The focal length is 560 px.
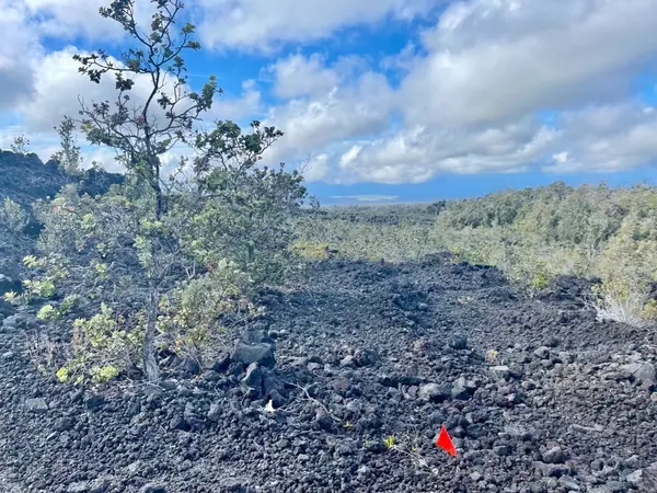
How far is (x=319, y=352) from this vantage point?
6359 millimetres

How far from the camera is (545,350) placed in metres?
6.45

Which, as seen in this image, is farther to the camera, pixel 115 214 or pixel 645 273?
pixel 645 273

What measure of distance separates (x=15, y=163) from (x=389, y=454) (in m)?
21.7

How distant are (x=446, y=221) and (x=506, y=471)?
22713mm

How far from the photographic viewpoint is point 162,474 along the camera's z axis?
12.9 feet

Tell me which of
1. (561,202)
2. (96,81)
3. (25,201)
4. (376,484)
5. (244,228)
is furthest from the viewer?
(561,202)

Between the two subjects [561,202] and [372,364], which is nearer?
[372,364]

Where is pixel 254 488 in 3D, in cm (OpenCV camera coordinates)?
(-49, 161, 371)

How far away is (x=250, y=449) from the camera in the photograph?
4152 mm

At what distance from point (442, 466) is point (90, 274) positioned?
344cm

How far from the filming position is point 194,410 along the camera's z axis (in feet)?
15.3

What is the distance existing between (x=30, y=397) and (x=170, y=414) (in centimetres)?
154

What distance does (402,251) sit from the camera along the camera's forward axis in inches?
599

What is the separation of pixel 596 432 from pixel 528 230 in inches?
672

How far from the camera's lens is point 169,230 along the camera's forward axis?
16.8 feet

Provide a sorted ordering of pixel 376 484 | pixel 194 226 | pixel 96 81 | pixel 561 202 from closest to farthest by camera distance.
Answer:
pixel 376 484 → pixel 96 81 → pixel 194 226 → pixel 561 202

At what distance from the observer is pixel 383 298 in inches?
352

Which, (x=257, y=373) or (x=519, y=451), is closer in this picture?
(x=519, y=451)

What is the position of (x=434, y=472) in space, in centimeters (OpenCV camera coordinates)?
(74, 158, 389)

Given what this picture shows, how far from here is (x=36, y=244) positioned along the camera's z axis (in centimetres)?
1207

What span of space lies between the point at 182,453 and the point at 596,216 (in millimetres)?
16063

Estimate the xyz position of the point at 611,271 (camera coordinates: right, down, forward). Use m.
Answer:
(4.91, 0.43, 9.66)
